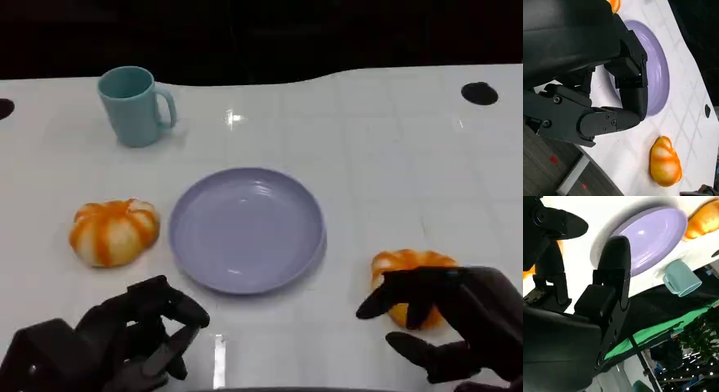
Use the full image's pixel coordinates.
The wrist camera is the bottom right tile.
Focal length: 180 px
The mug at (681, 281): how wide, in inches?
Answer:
Roughly 4.4 inches
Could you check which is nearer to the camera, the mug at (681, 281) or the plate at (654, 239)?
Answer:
The plate
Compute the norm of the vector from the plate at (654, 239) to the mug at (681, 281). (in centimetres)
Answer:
Roughly 19.5 centimetres
